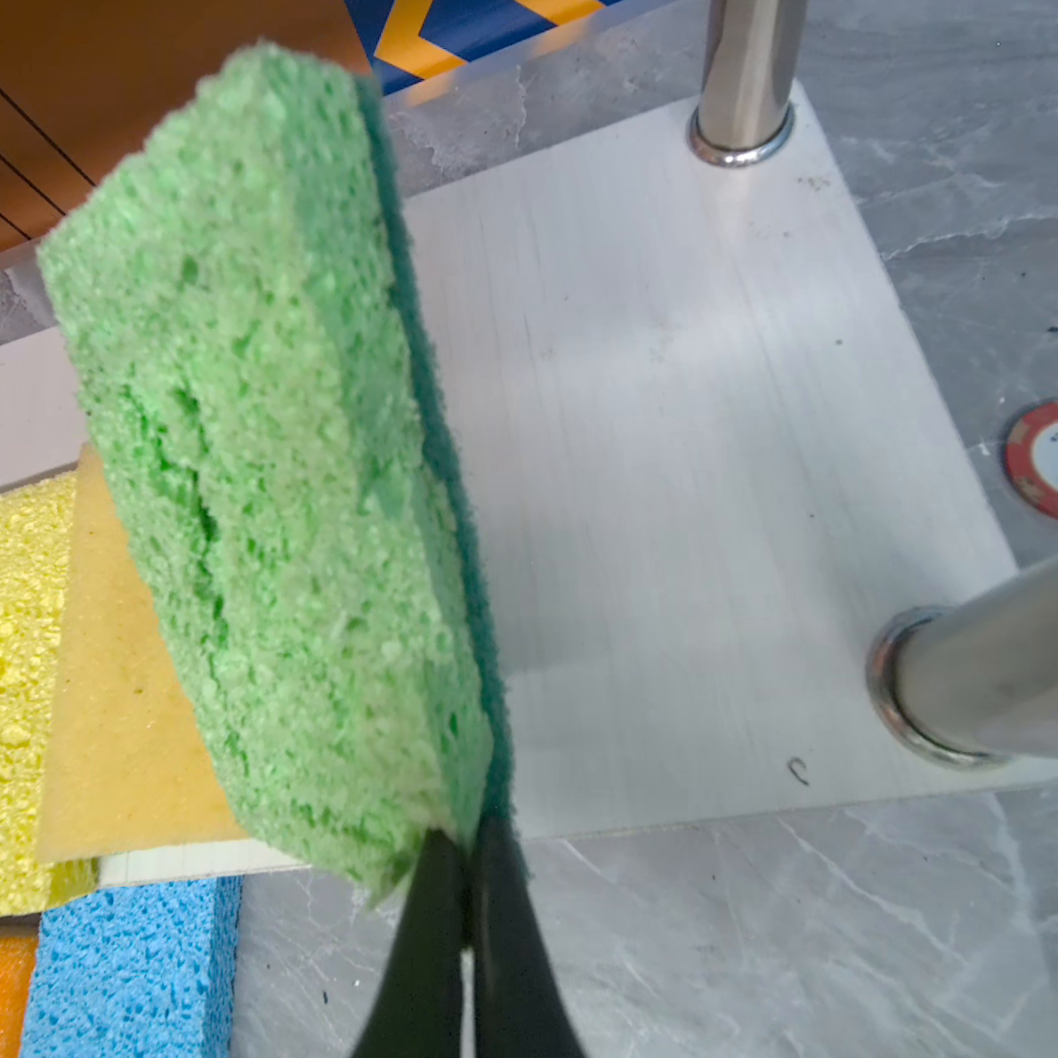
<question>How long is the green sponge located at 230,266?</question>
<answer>Approximately 4.3 inches.</answer>
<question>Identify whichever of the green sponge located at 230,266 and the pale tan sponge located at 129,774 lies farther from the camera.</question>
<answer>The pale tan sponge.</answer>
